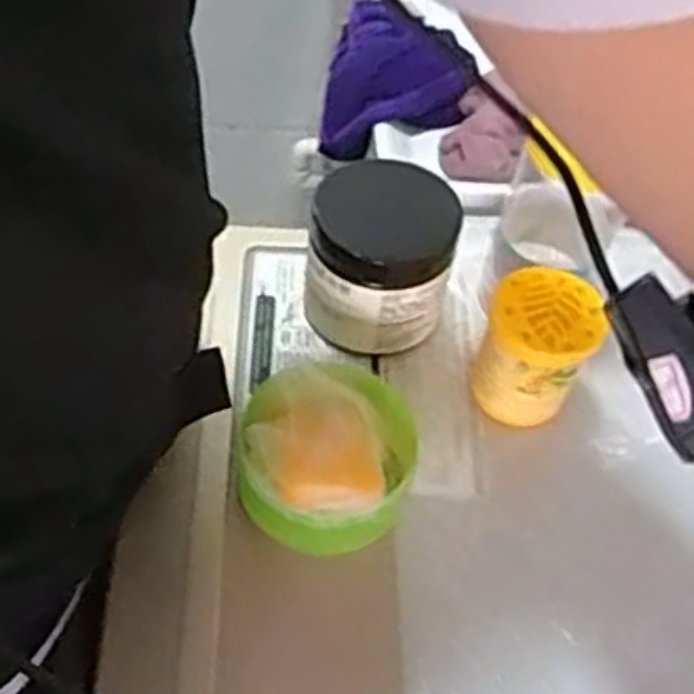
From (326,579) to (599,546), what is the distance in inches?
6.21

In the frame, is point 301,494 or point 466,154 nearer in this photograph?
point 301,494

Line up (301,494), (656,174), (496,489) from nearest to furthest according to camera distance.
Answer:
1. (656,174)
2. (301,494)
3. (496,489)

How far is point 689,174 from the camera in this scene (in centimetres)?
34.7

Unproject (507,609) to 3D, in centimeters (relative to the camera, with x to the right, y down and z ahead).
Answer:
(8.7, 14.3, 52.6)

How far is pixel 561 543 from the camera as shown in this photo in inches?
21.83

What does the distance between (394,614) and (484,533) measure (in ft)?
0.25

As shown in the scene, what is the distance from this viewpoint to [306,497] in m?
0.49

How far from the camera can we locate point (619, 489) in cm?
58.3

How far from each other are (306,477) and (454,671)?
12.8cm

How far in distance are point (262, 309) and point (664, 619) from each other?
0.30 m

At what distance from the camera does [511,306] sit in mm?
560

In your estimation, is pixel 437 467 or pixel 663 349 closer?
pixel 663 349

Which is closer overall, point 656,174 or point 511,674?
point 656,174

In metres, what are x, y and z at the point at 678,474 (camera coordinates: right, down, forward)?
(0.198, 0.078, 0.598)

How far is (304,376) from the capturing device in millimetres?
547

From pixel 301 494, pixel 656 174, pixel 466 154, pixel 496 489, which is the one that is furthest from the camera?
pixel 466 154

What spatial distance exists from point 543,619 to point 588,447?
120mm

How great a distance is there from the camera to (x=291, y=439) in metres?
0.51

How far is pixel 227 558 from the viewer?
1.731 feet

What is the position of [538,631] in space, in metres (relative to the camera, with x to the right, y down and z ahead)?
(0.102, 0.153, 0.520)

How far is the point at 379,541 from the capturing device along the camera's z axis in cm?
53.7

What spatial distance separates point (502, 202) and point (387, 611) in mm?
294
